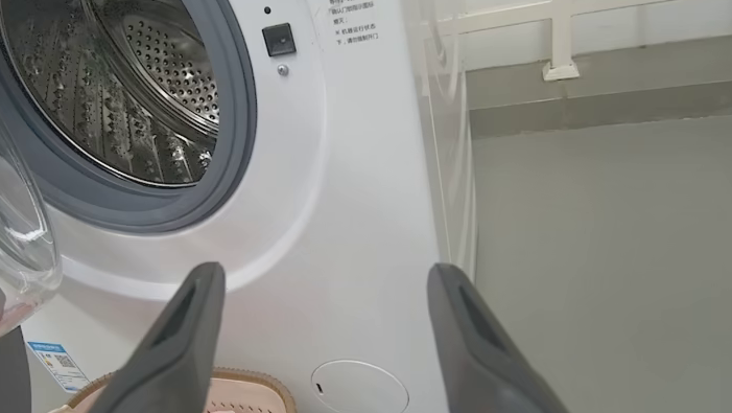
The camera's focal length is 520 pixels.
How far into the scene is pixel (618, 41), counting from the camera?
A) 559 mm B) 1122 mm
B)
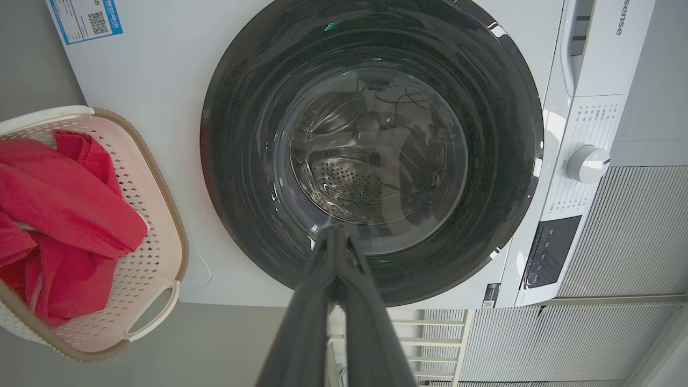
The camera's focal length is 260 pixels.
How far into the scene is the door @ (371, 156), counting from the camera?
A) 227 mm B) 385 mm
B)
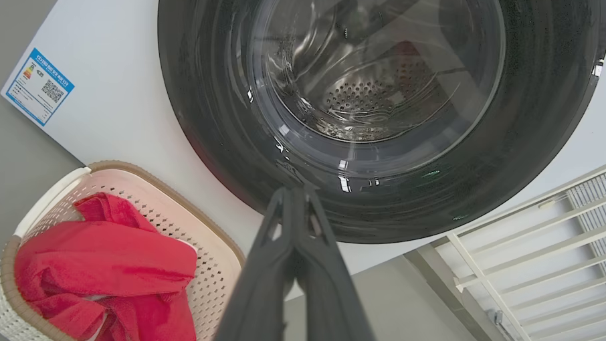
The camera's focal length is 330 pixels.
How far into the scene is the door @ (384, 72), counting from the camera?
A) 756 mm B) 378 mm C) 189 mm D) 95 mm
B)
